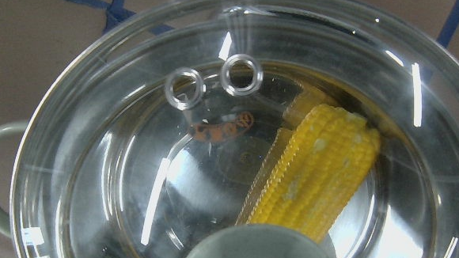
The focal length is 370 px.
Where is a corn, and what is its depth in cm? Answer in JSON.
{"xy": [316, 180], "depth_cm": 22.1}
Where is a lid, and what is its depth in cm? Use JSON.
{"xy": [118, 172], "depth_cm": 25.6}
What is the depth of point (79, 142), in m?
0.196
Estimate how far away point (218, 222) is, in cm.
29.8
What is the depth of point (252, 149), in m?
0.281
